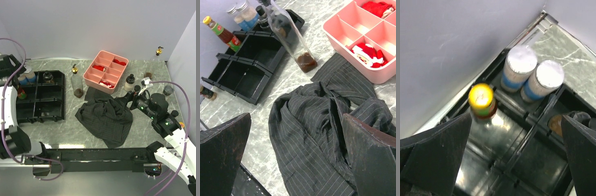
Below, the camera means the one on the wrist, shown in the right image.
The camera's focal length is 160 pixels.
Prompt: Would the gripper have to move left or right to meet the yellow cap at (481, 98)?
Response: left

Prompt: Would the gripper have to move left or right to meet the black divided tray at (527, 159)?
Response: right

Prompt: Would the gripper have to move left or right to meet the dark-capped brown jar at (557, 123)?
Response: right

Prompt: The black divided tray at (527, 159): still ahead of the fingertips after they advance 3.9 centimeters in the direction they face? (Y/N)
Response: Y

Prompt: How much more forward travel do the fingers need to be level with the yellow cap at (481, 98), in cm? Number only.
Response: 6.0

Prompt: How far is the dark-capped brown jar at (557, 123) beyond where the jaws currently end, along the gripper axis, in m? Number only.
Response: 0.119

